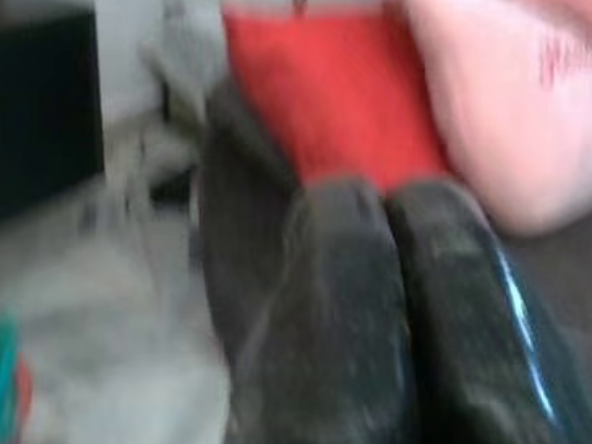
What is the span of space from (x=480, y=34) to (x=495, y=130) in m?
0.109

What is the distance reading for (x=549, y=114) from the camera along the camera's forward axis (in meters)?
0.701

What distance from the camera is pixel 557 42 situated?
72.8 cm

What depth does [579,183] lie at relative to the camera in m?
0.734

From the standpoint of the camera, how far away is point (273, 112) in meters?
0.708

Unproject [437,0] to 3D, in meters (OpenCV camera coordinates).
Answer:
(0.156, -0.247, 0.709)

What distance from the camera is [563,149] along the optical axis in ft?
2.330

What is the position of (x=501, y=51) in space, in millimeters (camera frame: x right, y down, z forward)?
(225, -188, 694)

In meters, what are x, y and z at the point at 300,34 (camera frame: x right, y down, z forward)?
(0.005, -0.211, 0.723)

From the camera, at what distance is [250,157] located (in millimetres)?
831

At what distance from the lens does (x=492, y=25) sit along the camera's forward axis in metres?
0.700

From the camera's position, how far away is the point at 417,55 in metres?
0.764

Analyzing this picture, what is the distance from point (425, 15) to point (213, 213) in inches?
16.02

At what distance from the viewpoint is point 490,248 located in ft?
0.228
